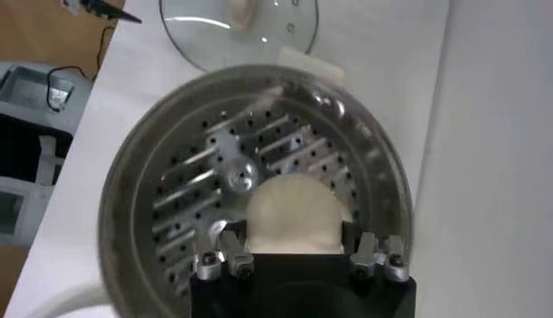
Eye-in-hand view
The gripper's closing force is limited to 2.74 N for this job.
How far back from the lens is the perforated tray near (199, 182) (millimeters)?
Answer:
~324 millimeters
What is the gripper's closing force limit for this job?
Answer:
The closing force limit is 2.74 N.
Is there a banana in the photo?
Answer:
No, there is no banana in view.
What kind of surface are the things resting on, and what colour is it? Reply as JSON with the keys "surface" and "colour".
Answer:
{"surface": "table", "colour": "white"}
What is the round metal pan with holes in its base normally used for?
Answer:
It is normally used for steaming food.
